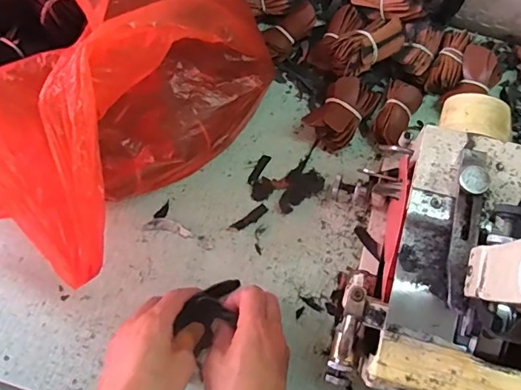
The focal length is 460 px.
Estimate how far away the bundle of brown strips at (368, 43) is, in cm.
52.3
